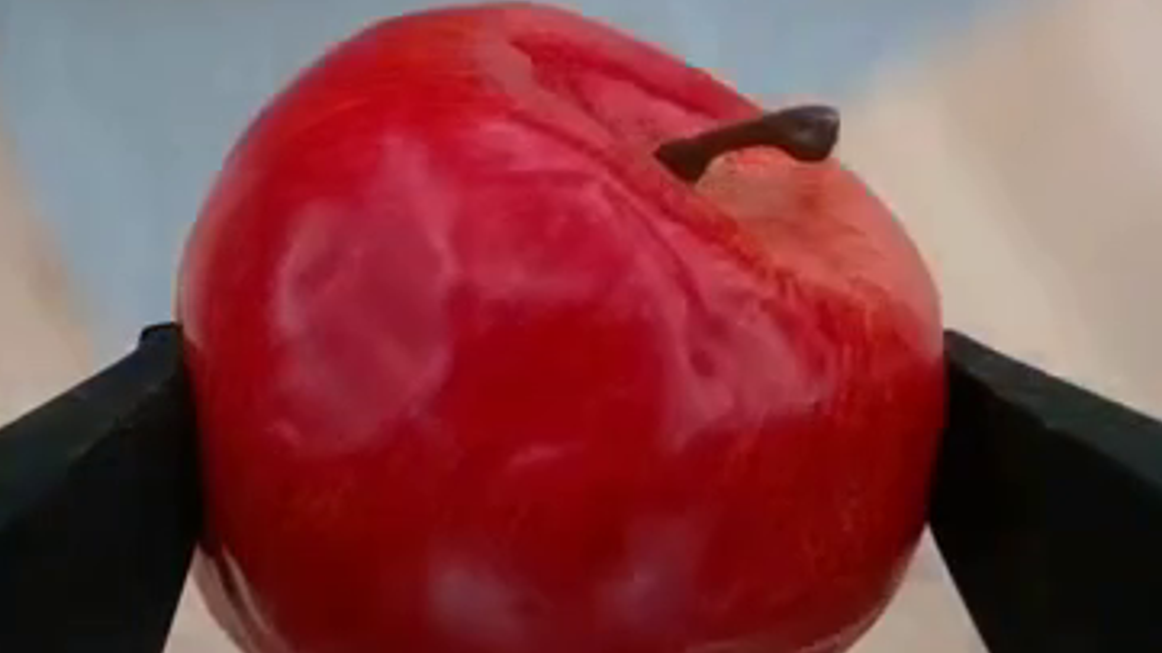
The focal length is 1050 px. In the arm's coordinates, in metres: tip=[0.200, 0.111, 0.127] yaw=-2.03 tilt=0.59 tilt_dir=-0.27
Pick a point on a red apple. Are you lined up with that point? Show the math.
Red apple: pixel (561, 387)
Spot straight below the gripper: (572, 369)
Offset right in the picture ≈ -0.001 m
Offset up in the picture ≈ -0.003 m
Picture right, in the arm's axes = (cos(yaw), sin(yaw)) = (cos(-2.03), sin(-2.03)) = (-0.443, -0.896)
Picture up, in the arm's axes = (-sin(yaw), cos(yaw)) = (0.896, -0.443)
Move = offset right × picture right + offset up × picture up = -0.001 × (-0.443, -0.896) + (-0.003) × (0.896, -0.443) = (-0.002, 0.002) m
Goal = tip + move = (0.200, 0.111) + (-0.002, 0.002) = (0.198, 0.113) m
Length of the move = √((-0.002)² + 0.002²) = 0.003 m
Lined up (within 0.02 m)? 0.003 < 0.02, so yes
